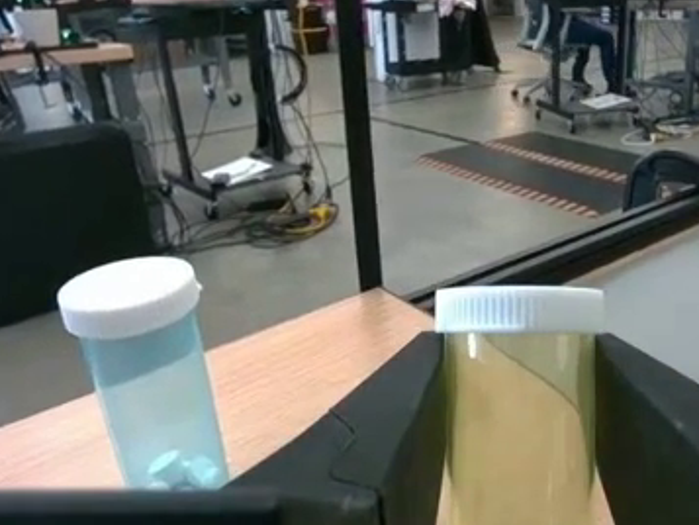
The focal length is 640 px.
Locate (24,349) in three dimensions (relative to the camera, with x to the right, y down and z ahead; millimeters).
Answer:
(-989, 269, 2166)

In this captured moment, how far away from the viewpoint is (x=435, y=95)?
503.3cm

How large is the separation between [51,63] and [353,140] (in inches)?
93.55

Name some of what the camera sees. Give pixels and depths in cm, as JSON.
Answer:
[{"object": "yellow-green bottle", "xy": [517, 429], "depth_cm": 9.2}, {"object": "blue bottle", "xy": [149, 377], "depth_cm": 14.6}]

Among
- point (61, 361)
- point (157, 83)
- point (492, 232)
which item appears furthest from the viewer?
point (157, 83)

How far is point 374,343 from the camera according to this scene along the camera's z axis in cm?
23.0

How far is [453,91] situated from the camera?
16.754 ft

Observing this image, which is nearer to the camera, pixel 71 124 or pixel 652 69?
pixel 71 124

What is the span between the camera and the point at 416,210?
9.235 feet

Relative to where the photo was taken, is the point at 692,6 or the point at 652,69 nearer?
the point at 692,6

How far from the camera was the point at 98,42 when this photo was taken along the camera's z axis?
97.80 inches

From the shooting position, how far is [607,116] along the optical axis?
12.499 ft

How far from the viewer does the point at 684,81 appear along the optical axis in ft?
11.860

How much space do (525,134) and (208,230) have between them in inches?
78.38

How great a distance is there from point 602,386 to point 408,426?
0.035 meters

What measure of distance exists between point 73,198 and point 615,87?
312.5 cm

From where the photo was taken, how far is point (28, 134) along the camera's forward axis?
2.277 metres

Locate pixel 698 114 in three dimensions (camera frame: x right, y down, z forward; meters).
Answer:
(2.149, -0.918, 3.603)
